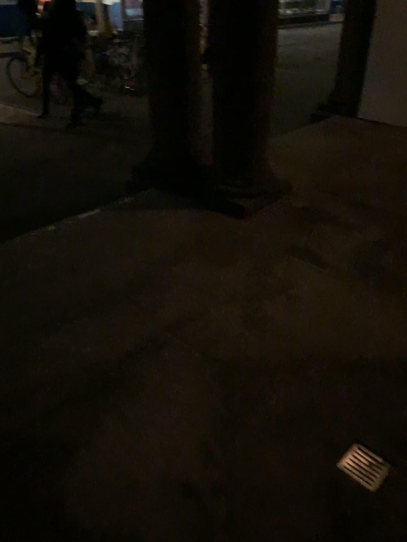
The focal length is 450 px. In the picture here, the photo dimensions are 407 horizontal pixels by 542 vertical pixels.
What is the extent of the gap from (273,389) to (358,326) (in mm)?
606

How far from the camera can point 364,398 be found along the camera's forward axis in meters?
1.79

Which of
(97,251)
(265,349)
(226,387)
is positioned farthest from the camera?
(97,251)

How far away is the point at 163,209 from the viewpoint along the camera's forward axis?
3.34 metres

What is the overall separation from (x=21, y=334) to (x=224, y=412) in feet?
3.47

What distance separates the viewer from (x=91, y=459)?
5.13 ft

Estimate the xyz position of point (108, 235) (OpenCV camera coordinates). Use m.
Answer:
(-0.63, -0.20, 2.98)

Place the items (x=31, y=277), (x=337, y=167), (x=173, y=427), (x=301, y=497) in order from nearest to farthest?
(x=301, y=497)
(x=173, y=427)
(x=31, y=277)
(x=337, y=167)

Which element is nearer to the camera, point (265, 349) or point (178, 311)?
point (265, 349)

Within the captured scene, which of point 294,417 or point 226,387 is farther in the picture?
point 226,387

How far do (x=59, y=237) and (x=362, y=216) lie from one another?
2104 mm

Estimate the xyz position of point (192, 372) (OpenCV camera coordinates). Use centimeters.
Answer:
(-4, 46, 192)

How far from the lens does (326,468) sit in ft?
5.03

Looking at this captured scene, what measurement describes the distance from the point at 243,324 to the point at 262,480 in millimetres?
812

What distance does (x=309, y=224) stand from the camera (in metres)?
3.07

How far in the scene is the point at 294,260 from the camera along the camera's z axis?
2.67m

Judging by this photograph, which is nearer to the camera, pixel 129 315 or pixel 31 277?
pixel 129 315

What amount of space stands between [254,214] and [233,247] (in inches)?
19.9

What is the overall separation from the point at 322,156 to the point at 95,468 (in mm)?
3541

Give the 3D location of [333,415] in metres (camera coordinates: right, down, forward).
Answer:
(0.50, 0.57, 1.72)

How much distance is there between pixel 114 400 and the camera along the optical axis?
1.79 meters

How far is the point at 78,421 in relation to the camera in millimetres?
1700

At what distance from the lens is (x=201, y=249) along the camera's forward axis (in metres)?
2.79
